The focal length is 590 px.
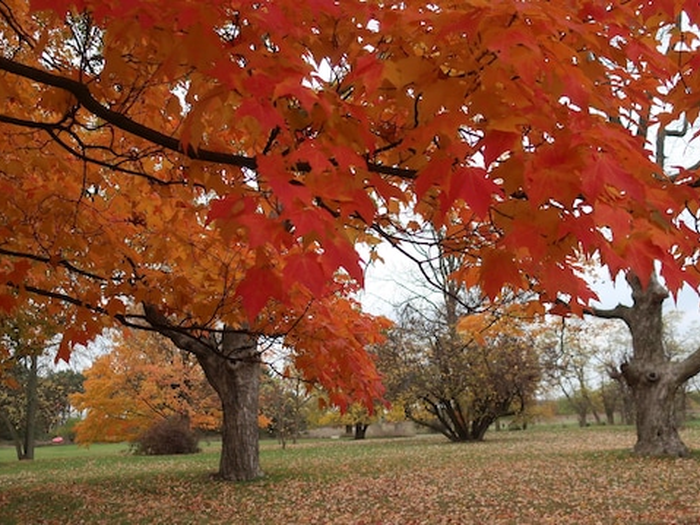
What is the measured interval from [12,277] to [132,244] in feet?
4.76

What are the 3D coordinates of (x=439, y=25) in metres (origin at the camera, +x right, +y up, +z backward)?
(0.26, 0.71, -1.75)

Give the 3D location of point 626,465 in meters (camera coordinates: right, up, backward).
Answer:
(5.08, -3.74, -10.91)

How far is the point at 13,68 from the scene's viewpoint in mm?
2066

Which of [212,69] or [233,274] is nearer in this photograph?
[212,69]

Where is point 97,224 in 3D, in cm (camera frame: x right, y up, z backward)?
(-169, 25, -386)

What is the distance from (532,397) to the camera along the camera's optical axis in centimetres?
2299

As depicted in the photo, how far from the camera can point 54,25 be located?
479 centimetres

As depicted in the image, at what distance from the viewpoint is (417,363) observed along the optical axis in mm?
22357

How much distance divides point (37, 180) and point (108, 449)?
106 ft

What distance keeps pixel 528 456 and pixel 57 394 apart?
116 ft

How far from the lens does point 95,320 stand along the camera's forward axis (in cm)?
399

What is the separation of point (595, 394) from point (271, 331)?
50.4 meters

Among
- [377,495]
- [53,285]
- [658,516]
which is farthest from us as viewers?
[377,495]

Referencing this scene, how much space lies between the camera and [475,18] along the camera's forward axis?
65.4 inches

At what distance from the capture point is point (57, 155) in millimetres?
3823

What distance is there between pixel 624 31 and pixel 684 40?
0.59 m

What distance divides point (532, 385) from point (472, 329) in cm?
978

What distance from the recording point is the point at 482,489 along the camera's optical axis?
9.04 meters

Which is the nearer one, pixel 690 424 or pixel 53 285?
pixel 53 285

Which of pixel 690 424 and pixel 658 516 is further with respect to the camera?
pixel 690 424

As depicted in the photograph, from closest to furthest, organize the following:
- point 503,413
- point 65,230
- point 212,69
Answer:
point 212,69
point 65,230
point 503,413

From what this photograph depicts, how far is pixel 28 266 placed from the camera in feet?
10.8
